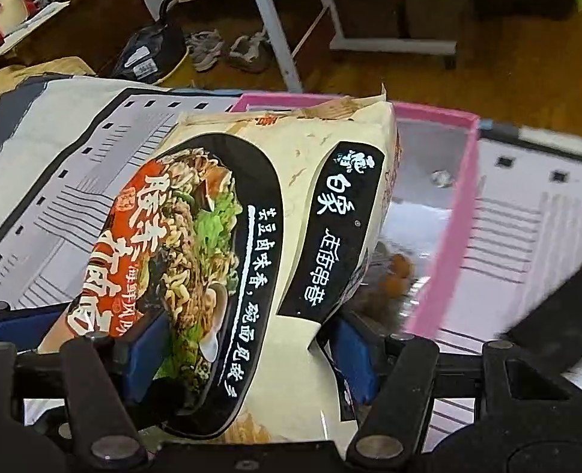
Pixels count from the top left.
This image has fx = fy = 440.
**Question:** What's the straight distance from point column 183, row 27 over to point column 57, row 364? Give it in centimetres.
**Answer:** 179.4 cm.

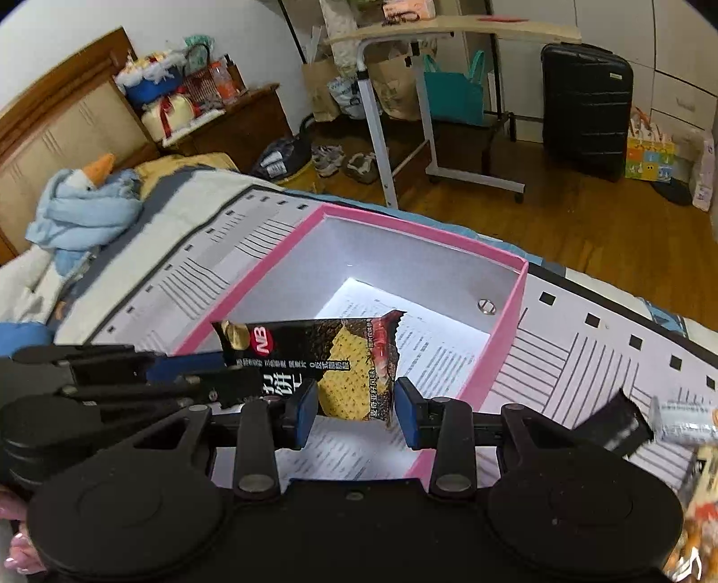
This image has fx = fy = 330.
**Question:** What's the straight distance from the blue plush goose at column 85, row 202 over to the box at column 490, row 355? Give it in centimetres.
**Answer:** 93.6 cm.

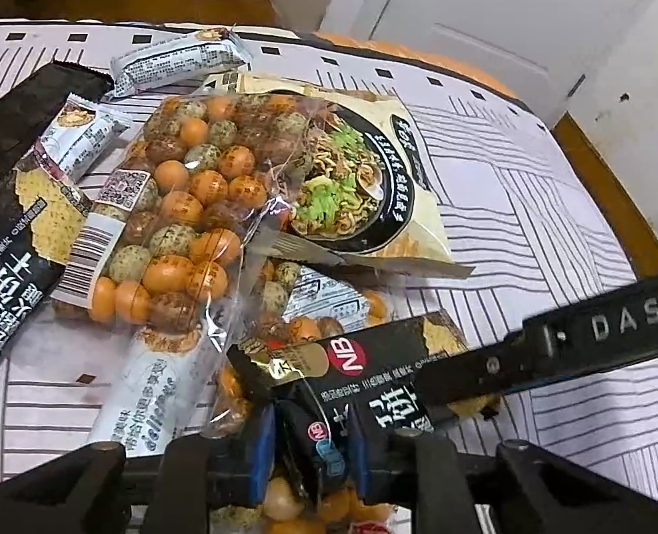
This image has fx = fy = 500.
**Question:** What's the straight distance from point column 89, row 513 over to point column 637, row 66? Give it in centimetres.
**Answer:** 182.9 cm.

